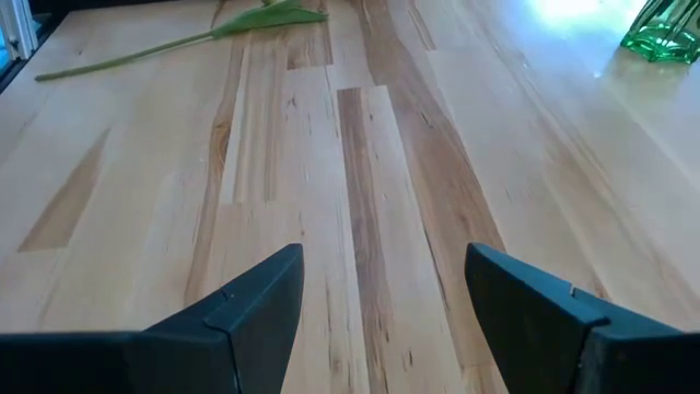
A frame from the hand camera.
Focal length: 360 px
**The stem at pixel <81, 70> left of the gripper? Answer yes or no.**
yes

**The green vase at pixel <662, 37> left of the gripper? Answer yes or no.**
no

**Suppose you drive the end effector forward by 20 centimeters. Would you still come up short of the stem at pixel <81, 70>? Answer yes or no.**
yes

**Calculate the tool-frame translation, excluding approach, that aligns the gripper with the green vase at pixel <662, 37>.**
right by 9.8 inches and up by 3.1 inches

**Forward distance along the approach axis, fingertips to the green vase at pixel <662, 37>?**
around 9.2 inches

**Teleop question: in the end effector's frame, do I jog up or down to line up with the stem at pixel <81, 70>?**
up

